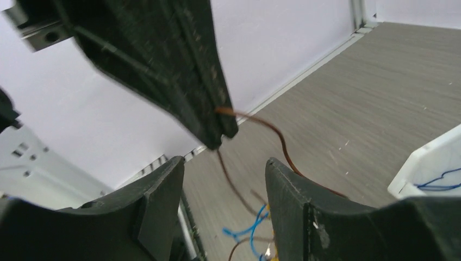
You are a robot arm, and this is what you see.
Right now, the white bin at column 436, row 159 is 316 millimetres from the gripper tips.
